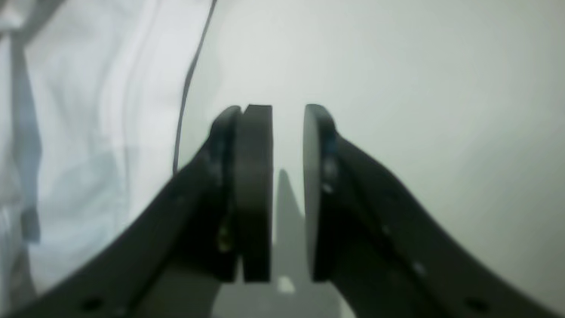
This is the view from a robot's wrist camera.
In terms of distance to the camera, which is greater: the point at <148, 43> or the point at <423, 246>? the point at <148, 43>
In terms of distance to the camera, which is greater: the point at <404, 314> or the point at <507, 131>? the point at <507, 131>
Distance of the point at <287, 71> from the lens? Report lengths in cm. 17.7 cm
How distant is the point at <423, 246> from the point at <404, 314>? Report lengths in cm. 1.1 cm
Depth of the point at <295, 107> from the viewer? Report lengths in cm. 17.8 cm
distance from camera to the point at <64, 239>? Report lengths in cm. 17.0 cm
